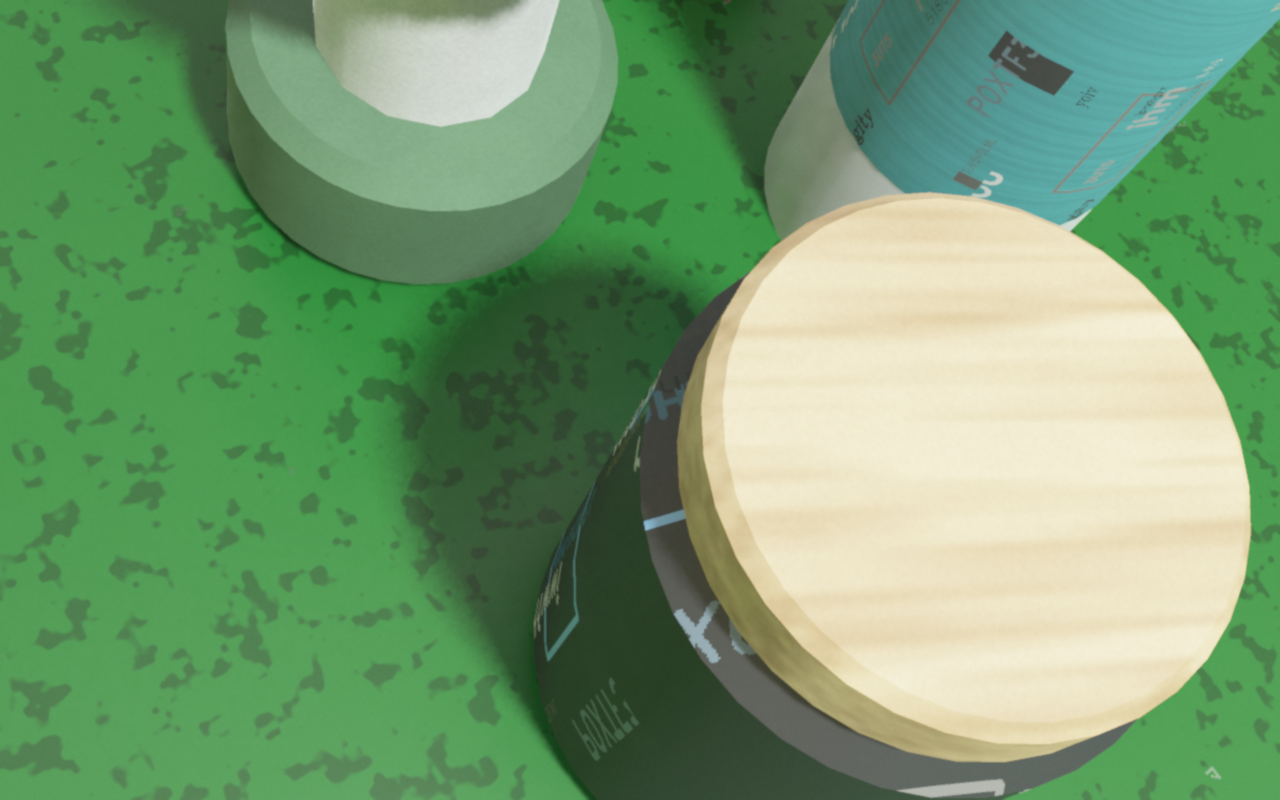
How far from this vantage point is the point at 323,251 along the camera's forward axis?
0.915 feet

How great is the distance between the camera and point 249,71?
0.851ft

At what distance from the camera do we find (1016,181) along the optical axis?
26.0 centimetres

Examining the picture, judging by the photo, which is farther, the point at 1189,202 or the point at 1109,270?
the point at 1189,202

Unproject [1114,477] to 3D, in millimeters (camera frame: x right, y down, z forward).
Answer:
(57, 9, 183)

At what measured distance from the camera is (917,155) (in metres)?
0.264

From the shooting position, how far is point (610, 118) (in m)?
0.313

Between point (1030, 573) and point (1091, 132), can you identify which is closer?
point (1030, 573)

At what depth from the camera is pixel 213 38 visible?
0.981ft

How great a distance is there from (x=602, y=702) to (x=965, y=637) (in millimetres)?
70

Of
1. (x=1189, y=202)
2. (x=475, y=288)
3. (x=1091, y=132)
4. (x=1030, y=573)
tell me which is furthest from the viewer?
(x=1189, y=202)

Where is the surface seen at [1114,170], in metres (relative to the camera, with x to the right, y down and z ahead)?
(0.081, -0.039, 0.262)

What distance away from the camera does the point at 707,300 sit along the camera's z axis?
30.2 cm

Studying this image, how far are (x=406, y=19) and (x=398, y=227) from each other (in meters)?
0.041

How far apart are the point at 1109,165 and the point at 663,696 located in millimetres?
124

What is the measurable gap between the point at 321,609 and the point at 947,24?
0.462ft

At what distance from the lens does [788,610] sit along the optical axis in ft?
0.550

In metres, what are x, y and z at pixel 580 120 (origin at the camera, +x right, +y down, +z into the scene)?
(-0.010, -0.049, 0.270)

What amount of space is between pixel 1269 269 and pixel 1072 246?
0.544 feet

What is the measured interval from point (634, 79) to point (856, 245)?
0.142 meters

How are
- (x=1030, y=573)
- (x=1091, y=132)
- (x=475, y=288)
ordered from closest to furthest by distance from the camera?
(x=1030, y=573), (x=1091, y=132), (x=475, y=288)

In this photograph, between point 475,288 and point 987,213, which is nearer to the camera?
point 987,213

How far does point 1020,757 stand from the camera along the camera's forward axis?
17.8 centimetres
